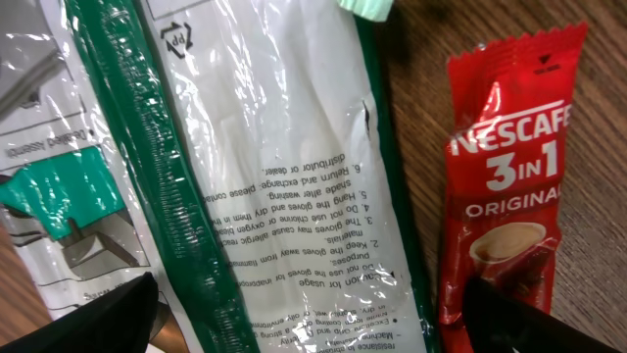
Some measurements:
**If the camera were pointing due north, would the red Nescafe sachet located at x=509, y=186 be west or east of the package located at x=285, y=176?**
east

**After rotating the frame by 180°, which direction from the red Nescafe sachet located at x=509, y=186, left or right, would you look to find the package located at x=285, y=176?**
right

